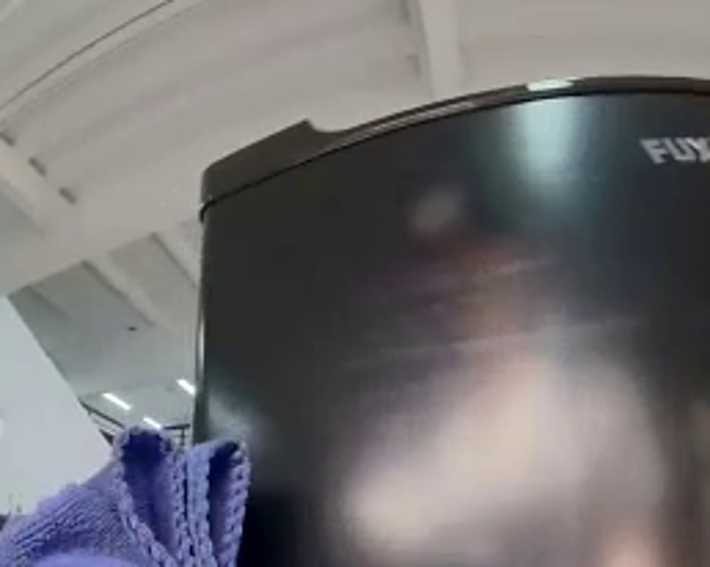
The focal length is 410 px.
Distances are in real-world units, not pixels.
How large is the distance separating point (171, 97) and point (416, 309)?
204.7 cm

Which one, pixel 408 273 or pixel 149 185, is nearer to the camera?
pixel 408 273

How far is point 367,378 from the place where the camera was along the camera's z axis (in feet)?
0.42

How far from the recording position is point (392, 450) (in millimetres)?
114

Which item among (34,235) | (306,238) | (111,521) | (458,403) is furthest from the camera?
(34,235)

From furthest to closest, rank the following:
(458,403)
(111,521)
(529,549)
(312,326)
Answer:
(312,326) → (458,403) → (529,549) → (111,521)

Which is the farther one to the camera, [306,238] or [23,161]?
[23,161]

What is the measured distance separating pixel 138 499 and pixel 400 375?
0.08m

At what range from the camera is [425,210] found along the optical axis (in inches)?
6.35

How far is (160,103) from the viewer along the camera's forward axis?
1819 mm

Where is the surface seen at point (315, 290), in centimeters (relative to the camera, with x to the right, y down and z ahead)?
(-1.4, 0.2, 15.2)

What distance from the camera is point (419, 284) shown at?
144 mm

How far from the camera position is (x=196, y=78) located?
1.79 meters

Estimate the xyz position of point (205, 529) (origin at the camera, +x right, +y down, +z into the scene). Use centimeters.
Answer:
(-3.0, 5.2, 7.5)

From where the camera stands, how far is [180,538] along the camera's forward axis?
73 millimetres

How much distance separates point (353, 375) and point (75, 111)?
2.15 meters

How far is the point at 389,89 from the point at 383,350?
2012 mm

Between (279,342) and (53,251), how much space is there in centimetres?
239.8

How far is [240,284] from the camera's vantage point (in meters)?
0.16

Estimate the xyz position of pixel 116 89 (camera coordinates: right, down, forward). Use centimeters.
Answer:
(-94.4, -93.4, 169.4)

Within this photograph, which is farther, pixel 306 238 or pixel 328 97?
pixel 328 97

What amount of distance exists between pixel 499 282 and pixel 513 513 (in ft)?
0.22

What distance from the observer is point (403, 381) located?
0.412 feet
